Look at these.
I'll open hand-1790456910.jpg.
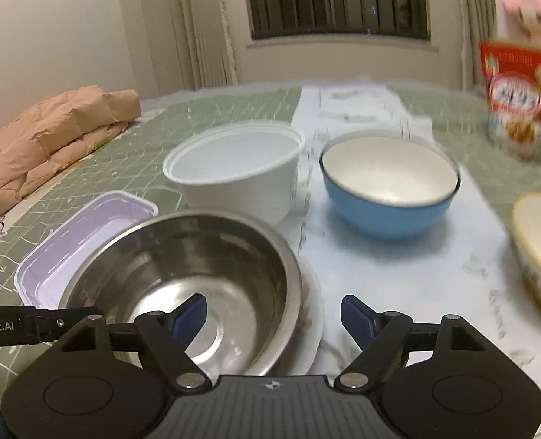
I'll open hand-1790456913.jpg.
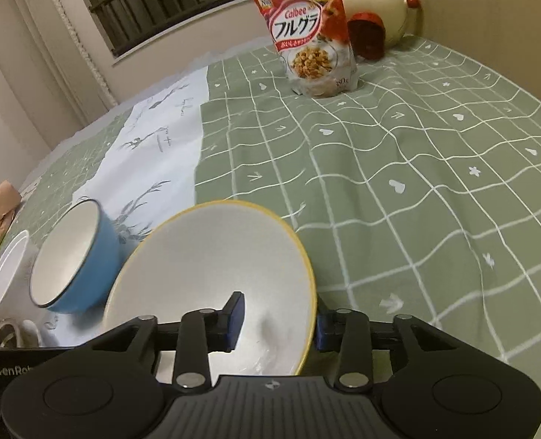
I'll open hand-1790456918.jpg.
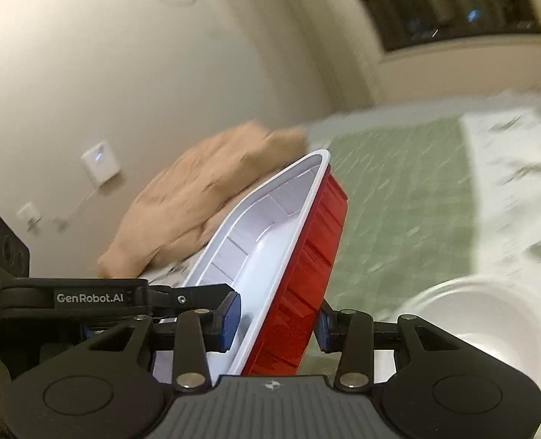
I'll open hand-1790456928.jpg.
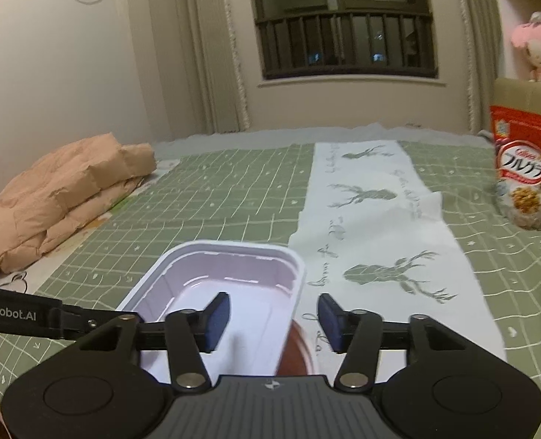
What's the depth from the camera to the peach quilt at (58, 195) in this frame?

The distance from the camera to the peach quilt at (58, 195) is 61.0 centimeters.

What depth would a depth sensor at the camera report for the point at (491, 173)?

From where the picture was taken, the point at (491, 173) is about 63.5 centimeters away.

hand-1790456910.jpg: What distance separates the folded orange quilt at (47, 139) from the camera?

The range from the camera to the folded orange quilt at (47, 139) is 56.5 centimeters.

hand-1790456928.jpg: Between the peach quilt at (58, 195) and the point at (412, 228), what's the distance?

The Euclidean distance from the peach quilt at (58, 195) to the point at (412, 228) measures 87.5 centimeters.

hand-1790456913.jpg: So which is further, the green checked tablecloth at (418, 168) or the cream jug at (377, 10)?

Comparing how far the green checked tablecloth at (418, 168) and the cream jug at (377, 10) are from the camera, the farther is the cream jug.

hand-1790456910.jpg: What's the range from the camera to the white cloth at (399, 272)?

The camera sees the white cloth at (399, 272) at a depth of 21.8 centimeters.

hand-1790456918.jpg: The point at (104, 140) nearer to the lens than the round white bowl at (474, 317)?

Nope

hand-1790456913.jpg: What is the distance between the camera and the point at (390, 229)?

The photo places the point at (390, 229) at a depth of 20.3 centimeters.

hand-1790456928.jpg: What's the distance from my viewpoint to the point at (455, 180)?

The depth of the point at (455, 180) is 62.0 centimeters.

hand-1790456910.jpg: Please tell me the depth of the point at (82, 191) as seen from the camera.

The point at (82, 191) appears at a camera distance of 45.5 centimeters.

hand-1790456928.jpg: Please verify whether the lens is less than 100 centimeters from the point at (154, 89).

Nope

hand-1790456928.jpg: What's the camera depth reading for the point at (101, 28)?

The photo places the point at (101, 28) at a depth of 112.1 centimeters.

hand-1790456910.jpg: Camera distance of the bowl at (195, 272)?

Relative to the camera, the bowl at (195, 272) sits at a depth of 20.3 centimeters.

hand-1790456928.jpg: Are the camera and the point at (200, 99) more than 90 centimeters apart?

Yep

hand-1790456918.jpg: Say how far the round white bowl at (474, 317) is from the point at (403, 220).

As the crow flies, the round white bowl at (474, 317) to the point at (403, 220) is 27.5 centimeters.

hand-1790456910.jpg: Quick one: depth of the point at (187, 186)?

In camera coordinates, the point at (187, 186) has a depth of 23.6 centimeters.

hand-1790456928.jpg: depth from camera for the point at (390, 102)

The point at (390, 102) sits 187.7 centimeters from the camera.

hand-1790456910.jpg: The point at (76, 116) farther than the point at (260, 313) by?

The depth gap between the point at (260, 313) and the farther point at (76, 116) is 45.7 centimeters.

